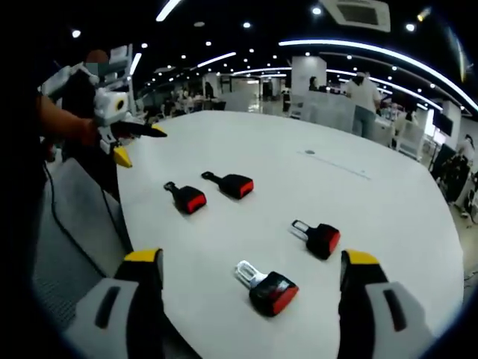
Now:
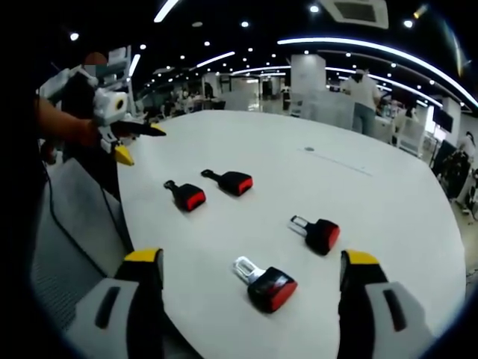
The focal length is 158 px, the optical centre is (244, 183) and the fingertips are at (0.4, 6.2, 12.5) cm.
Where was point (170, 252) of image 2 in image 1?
[170, 254]
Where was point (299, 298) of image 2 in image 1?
[300, 302]
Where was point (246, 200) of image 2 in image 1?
[247, 203]
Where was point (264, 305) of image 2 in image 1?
[266, 309]
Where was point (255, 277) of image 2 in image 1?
[257, 281]
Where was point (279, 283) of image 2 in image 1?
[281, 287]
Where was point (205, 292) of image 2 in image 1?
[206, 295]
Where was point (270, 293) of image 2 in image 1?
[271, 297]
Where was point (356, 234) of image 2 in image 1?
[356, 238]
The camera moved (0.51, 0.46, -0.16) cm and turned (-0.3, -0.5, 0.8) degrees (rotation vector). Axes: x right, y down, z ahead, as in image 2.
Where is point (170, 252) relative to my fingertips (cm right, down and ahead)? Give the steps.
Same point in image 1: (170, 254)
Lens distortion: too large to triangulate
Depth ≈ 22.2 cm
Right of the camera ≈ -12.1 cm
Down from the camera ≈ 11.2 cm
From the fingertips = (right, down, depth) − fingertips = (-12.1, 11.2, 22.2) − (0.4, 6.2, 12.5) = (-12.5, 5.0, 9.7) cm
Between the fingers? no
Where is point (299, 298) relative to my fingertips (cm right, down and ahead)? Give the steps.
Same point in image 1: (300, 302)
Lens distortion: too large to triangulate
Depth ≈ 15.4 cm
Right of the camera ≈ 7.1 cm
Down from the camera ≈ 14.7 cm
From the fingertips = (right, down, depth) − fingertips = (7.1, 14.7, 15.4) − (0.4, 6.2, 12.5) = (6.7, 8.5, 2.9) cm
Between the fingers? no
